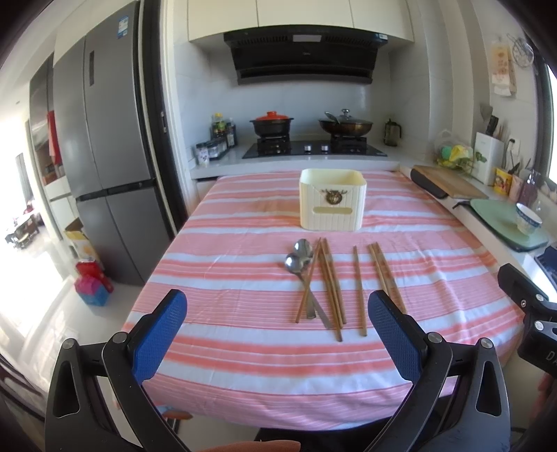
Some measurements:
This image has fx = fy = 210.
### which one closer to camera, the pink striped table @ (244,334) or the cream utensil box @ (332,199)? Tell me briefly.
It's the pink striped table.

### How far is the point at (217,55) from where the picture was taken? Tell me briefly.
1080 millimetres, roughly.

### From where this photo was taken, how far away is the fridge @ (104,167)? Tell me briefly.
Depth: 885 millimetres.

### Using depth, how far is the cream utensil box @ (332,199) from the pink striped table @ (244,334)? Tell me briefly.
I get 349 millimetres.

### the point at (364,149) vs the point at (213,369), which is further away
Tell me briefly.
Probably the point at (364,149).

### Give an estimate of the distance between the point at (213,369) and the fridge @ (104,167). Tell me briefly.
My estimate is 1216 millimetres.

